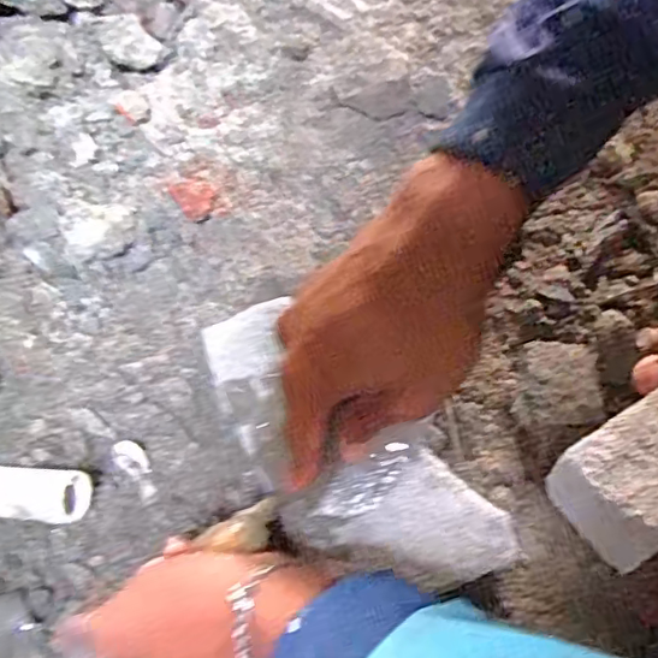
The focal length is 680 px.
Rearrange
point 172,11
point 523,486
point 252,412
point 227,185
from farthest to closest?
point 172,11 > point 227,185 > point 523,486 > point 252,412

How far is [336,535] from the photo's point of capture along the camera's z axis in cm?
39.2

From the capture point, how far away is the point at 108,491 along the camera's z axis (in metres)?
0.463

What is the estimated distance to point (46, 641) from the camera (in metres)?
0.413

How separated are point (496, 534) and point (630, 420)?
0.118 meters

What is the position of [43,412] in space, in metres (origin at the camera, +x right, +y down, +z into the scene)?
(-0.198, 0.058, 0.466)

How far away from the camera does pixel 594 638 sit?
435 millimetres

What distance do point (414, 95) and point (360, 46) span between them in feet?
0.204

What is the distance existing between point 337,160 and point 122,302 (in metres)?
0.204

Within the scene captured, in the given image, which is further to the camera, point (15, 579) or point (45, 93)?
point (45, 93)

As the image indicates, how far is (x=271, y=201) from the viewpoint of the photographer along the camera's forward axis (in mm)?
545

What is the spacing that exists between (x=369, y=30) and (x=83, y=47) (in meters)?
0.246

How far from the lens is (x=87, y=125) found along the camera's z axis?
0.552 m

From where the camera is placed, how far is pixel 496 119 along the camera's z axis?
27.3 centimetres

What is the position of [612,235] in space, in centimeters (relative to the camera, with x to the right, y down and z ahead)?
(22.0, -7.3, 53.9)

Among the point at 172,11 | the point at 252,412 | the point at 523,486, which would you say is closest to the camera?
the point at 252,412

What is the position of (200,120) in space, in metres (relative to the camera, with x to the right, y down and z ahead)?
(-0.108, -0.173, 0.571)

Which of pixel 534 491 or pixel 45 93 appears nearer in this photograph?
pixel 534 491

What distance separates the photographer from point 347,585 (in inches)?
11.39

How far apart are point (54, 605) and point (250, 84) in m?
0.427

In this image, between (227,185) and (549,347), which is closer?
(549,347)

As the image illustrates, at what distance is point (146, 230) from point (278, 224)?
10.5cm

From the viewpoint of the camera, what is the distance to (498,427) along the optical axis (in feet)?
1.579
